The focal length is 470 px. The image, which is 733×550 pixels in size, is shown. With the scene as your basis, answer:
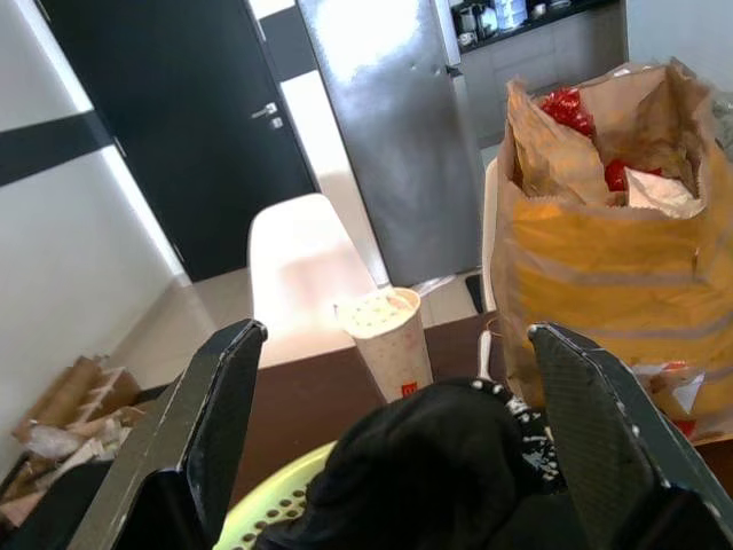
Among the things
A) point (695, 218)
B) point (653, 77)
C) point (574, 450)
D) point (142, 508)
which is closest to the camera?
point (142, 508)

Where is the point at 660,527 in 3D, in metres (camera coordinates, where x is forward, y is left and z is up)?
(0.067, -0.043, -0.038)

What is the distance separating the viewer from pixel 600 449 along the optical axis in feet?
0.26

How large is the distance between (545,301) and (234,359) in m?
0.28

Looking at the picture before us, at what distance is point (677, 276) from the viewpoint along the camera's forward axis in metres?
0.27

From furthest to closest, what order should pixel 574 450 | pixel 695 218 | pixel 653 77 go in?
pixel 653 77 → pixel 695 218 → pixel 574 450

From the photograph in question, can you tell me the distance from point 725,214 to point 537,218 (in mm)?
99

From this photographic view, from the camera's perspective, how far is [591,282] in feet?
0.95

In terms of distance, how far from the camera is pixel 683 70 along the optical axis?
357 millimetres

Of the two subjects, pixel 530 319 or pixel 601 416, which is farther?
pixel 530 319

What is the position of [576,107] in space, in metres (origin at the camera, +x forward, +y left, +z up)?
(0.404, -0.184, 0.143)

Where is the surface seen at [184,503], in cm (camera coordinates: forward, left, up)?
(6.8, 2.7, -3.5)

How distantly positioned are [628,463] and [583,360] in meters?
0.02

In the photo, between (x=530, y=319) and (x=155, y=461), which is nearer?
(x=155, y=461)

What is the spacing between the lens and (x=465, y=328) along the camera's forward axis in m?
0.61

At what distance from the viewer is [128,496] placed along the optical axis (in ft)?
0.21

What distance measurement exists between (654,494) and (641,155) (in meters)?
0.41

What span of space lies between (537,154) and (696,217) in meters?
0.15

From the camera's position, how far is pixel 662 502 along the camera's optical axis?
6.5 cm

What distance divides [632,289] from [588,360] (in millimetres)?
227

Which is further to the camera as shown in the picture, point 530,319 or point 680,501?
point 530,319

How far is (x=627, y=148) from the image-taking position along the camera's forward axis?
0.40 meters

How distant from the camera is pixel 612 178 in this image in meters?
0.37
